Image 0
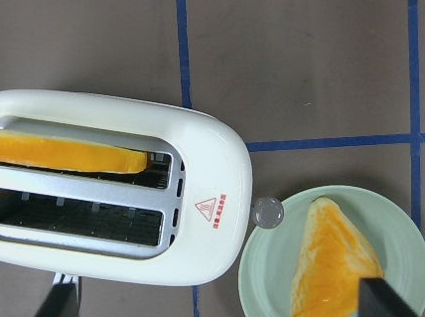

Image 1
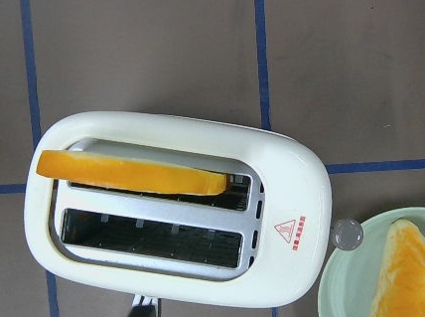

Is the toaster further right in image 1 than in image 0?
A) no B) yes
B) yes
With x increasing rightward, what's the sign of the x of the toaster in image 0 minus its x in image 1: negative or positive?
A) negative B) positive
A) negative
